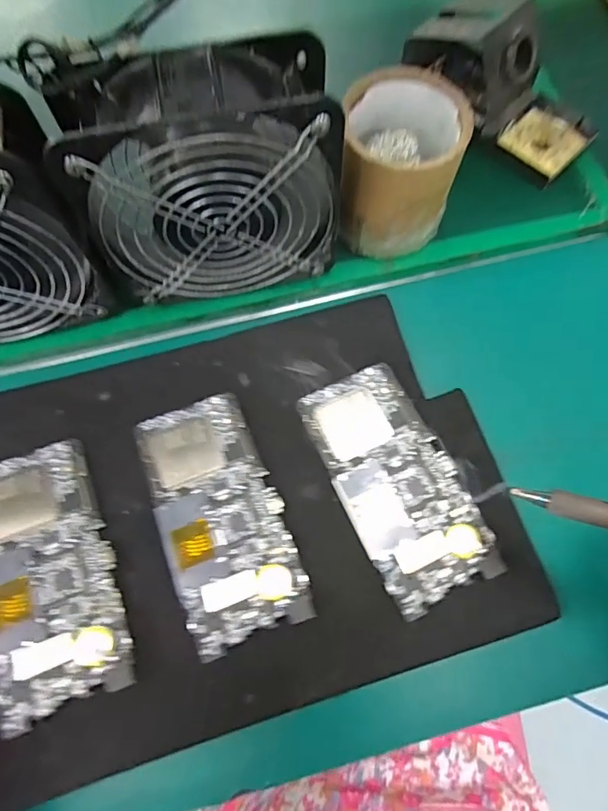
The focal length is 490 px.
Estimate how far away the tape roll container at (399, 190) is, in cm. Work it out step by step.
Edge pixels: (403, 65), (403, 255)
Actual span ≈ 13.7 cm
Span in the image = 255 - 65 = 190 px
Depth = focal length * actual span / span in the image = 490 * 13.7 / 190 = 35.3 cm
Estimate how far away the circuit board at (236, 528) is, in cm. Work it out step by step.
Edge pixels: (169, 411), (245, 640)
Actual span ≈ 15.4 cm
Span in the image = sqrt((245 - 169)^2 + (640 - 411)^2) = 241 px
Depth = focal length * actual span / span in the image = 490 * 15.4 / 241 = 31.3 cm
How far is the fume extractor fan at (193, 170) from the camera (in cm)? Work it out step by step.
Edge pixels: (44, 157), (342, 157)
Actual span ≈ 18.8 cm
Span in the image = 342 - 44 = 298 px
Depth = focal length * actual span / span in the image = 490 * 18.8 / 298 = 30.9 cm
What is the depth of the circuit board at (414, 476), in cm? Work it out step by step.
Edge pixels: (346, 377), (452, 588)
Actual span ≈ 15.5 cm
Span in the image = sqrt((452 - 346)^2 + (588 - 377)^2) = 236 px
Depth = focal length * actual span / span in the image = 490 * 15.5 / 236 = 32.2 cm
